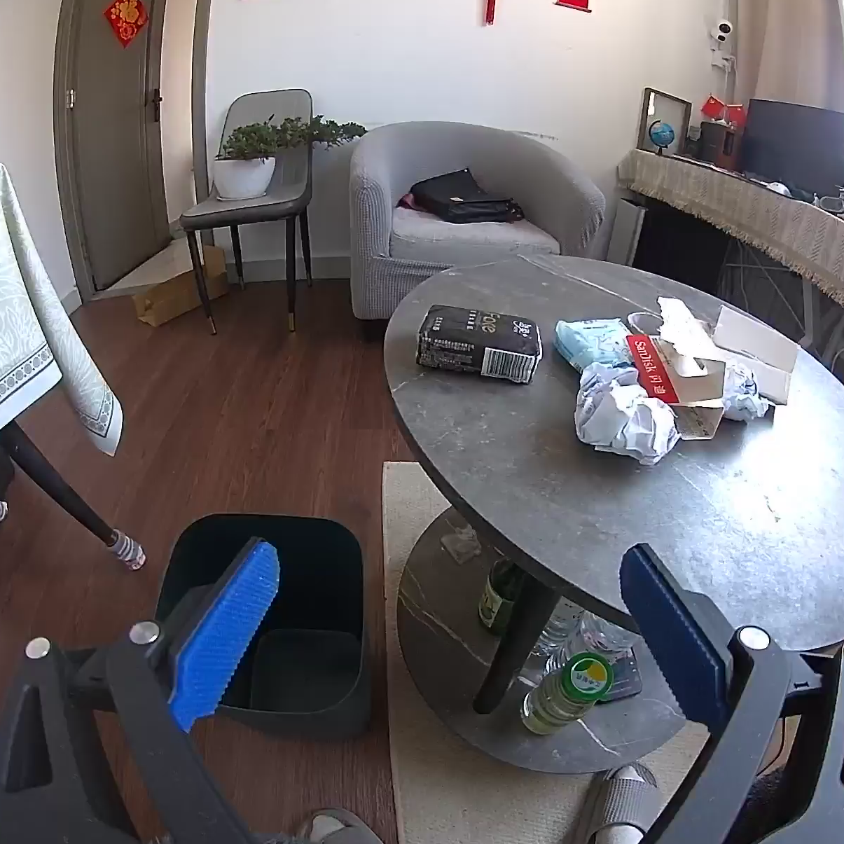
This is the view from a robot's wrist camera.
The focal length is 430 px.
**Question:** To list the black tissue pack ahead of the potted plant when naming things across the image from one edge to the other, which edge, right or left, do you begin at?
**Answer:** Right.

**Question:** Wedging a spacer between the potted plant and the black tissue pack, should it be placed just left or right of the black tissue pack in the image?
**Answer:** Left.

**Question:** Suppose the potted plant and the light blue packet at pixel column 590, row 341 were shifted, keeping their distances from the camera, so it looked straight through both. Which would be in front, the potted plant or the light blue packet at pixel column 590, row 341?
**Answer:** The light blue packet.

